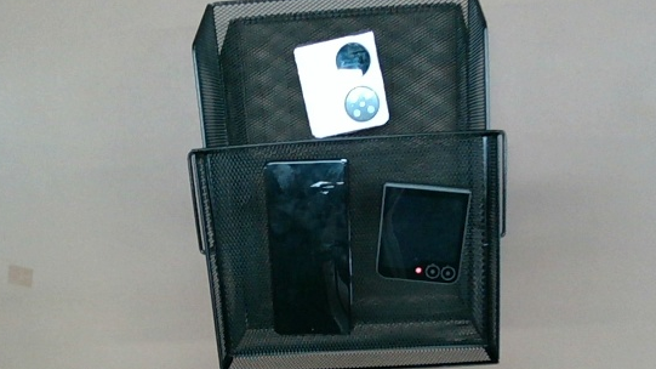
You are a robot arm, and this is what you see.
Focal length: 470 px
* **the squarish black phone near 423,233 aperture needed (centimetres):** 7
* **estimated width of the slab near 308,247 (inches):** 3
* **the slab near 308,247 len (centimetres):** 15
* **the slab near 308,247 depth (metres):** 0.41
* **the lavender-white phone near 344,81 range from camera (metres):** 0.43
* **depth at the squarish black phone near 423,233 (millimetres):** 397
